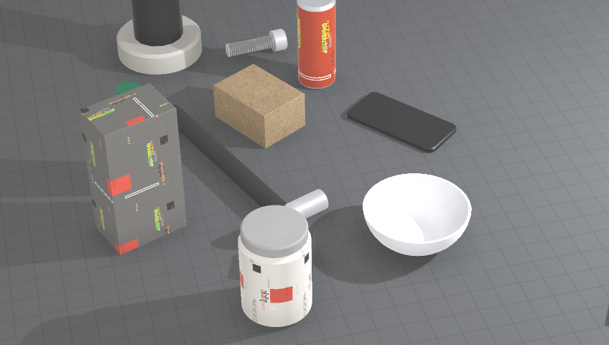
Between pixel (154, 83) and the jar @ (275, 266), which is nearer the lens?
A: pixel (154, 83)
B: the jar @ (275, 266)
B
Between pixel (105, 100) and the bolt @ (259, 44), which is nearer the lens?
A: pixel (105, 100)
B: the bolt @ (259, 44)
A
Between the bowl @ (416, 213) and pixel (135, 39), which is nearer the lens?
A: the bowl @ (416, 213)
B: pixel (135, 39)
A
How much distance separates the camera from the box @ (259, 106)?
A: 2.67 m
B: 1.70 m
B
